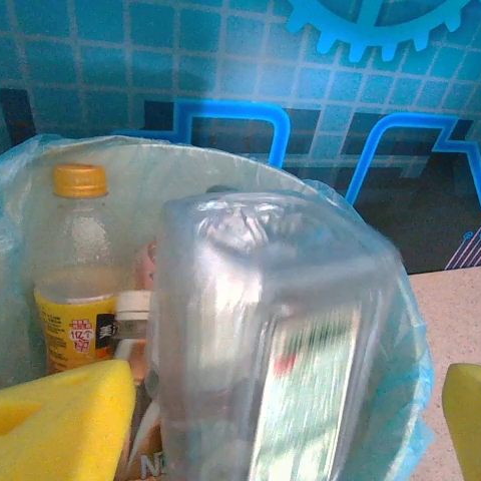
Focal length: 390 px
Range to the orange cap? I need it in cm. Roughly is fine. 23 cm
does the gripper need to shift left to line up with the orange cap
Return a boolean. true
